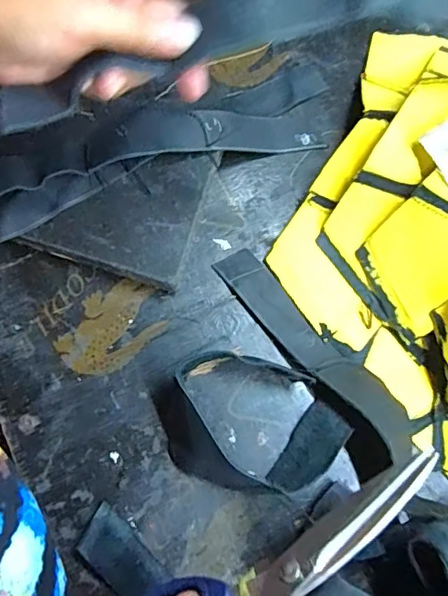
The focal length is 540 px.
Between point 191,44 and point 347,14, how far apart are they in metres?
0.080

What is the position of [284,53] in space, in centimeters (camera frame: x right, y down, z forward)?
(5.0, -21.3, 45.5)

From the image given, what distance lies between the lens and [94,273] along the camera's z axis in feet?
1.268

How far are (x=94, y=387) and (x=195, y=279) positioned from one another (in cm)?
10.5

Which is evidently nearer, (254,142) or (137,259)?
(137,259)

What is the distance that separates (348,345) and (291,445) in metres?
0.083

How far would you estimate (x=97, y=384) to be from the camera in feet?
1.215

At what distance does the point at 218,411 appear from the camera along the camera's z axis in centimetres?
37.7

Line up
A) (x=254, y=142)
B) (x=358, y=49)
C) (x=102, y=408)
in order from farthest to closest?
(x=358, y=49) > (x=254, y=142) > (x=102, y=408)

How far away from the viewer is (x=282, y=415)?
385 mm

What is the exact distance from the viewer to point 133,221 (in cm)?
37.8

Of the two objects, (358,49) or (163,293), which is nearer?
(163,293)

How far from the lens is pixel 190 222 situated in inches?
15.11

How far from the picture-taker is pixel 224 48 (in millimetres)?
266

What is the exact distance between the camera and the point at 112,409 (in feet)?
1.206

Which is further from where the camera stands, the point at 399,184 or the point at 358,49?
the point at 358,49

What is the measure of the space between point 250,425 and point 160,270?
124mm

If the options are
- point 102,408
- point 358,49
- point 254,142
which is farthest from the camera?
point 358,49

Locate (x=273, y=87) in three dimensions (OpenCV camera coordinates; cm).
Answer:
(4.0, -17.9, 44.5)

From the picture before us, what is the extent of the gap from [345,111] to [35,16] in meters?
0.282

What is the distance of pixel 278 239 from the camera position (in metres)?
0.409

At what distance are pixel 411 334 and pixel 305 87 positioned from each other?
0.221 metres

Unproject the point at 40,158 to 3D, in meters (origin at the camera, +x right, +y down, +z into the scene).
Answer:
(-0.134, -0.102, 0.374)
